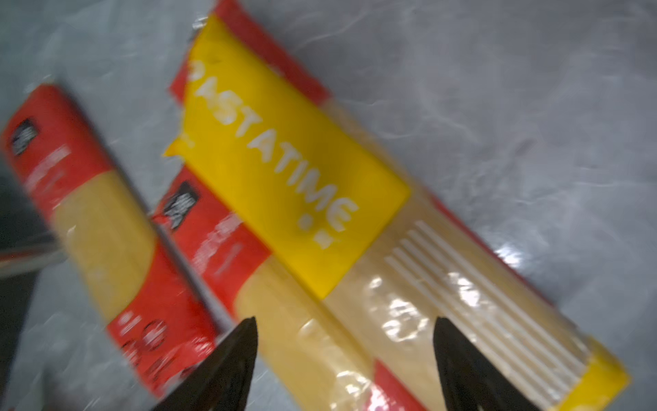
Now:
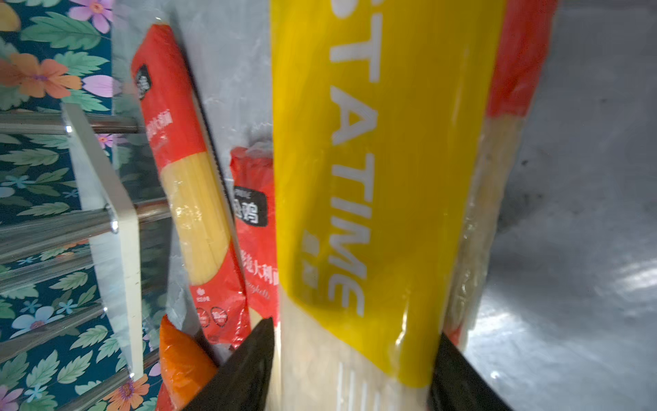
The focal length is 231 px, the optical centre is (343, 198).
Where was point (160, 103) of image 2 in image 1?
[51, 143]
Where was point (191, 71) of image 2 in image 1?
[92, 116]
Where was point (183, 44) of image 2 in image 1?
[85, 93]
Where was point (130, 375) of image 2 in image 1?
out of view
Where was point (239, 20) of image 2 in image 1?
[153, 82]
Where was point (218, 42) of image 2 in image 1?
[130, 95]
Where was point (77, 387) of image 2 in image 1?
out of view
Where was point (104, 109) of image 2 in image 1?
out of view
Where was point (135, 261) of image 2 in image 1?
out of view
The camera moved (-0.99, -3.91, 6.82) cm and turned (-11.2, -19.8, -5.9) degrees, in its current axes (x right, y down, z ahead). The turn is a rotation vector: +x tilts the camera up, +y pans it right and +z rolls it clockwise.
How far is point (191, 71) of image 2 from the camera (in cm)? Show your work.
Same point in image 1: (92, 116)
Lens distortion: small, but non-square pixels can throw off triangulation
Estimated depth ≈ 21.9 cm
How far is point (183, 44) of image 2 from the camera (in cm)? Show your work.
Same point in image 1: (85, 93)
Lens distortion: small, but non-square pixels can throw off triangulation
Estimated depth ≈ 21.5 cm
